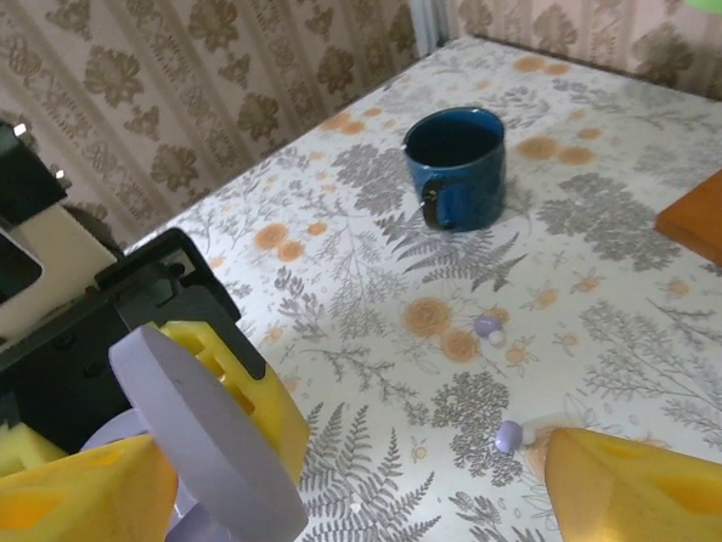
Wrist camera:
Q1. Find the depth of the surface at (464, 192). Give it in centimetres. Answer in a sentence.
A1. The camera is 41.2 cm from the surface at (464, 192).

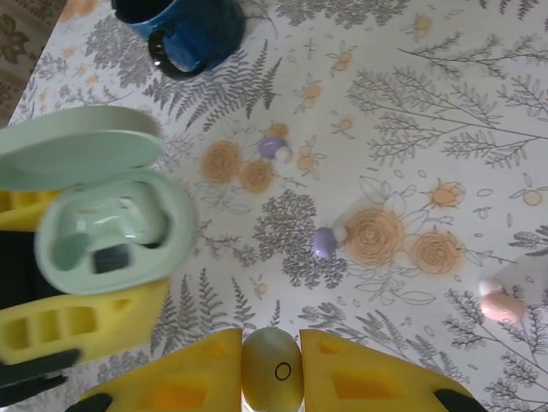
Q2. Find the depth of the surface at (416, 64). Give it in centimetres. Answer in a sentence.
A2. The camera is 28.6 cm from the surface at (416, 64).

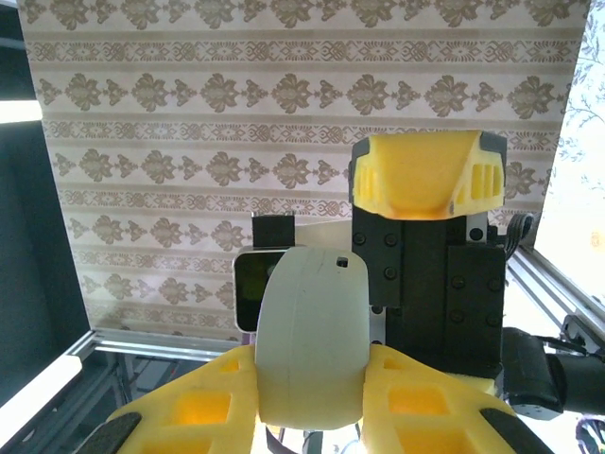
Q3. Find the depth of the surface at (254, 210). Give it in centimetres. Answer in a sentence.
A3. The camera is 74.7 cm from the surface at (254, 210).

